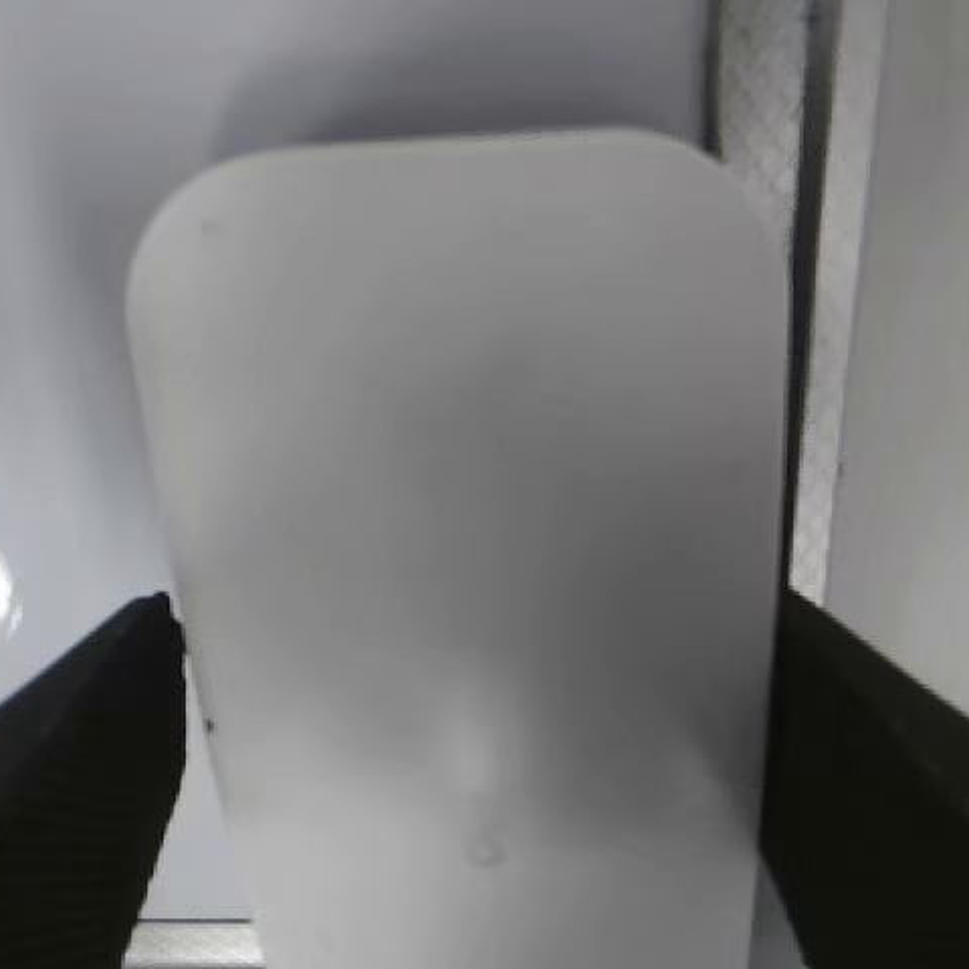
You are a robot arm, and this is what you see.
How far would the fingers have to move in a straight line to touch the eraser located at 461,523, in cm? approx. 3.1 cm
